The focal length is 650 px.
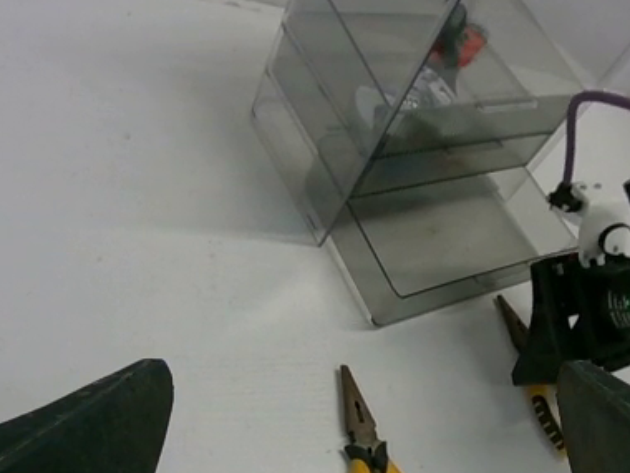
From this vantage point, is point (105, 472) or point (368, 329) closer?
point (105, 472)

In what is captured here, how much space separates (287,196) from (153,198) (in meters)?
0.12

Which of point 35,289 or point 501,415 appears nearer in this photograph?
point 35,289

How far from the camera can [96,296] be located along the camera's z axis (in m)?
0.48

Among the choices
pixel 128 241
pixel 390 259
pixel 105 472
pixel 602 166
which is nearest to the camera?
pixel 105 472

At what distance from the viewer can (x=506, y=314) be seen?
58.9 cm

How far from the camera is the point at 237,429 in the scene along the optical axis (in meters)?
0.45

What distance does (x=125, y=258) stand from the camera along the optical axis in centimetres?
50.2

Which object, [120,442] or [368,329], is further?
[368,329]

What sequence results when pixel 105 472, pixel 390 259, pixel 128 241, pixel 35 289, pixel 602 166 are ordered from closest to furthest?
pixel 105 472 < pixel 35 289 < pixel 128 241 < pixel 390 259 < pixel 602 166

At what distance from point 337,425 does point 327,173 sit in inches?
7.90

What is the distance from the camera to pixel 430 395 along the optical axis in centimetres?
51.2

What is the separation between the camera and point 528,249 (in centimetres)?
66.2

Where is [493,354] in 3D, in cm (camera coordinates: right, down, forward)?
(15.9, 10.5, 55.9)

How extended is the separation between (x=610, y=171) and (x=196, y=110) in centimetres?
52.3

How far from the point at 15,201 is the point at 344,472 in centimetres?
31.0

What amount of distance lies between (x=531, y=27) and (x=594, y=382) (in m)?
0.42

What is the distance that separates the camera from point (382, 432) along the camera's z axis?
1.566 feet

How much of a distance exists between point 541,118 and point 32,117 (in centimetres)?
42.6

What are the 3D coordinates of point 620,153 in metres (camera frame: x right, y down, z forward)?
(0.411, -0.113, 0.845)

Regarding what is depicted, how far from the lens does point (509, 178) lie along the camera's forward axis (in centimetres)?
69.9

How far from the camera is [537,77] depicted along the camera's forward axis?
524 millimetres

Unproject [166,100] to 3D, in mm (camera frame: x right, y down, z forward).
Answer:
(-133, -122, 621)
